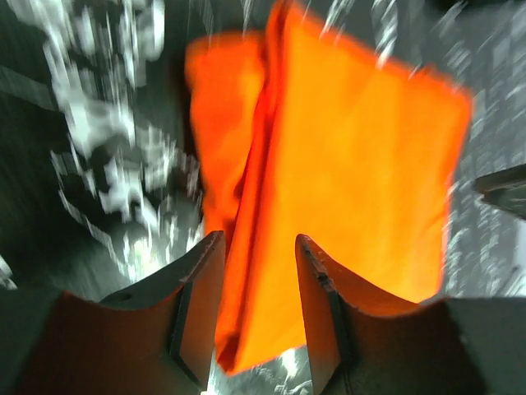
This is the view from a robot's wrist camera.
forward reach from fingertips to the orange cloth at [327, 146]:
8.0 centimetres
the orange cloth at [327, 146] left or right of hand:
right
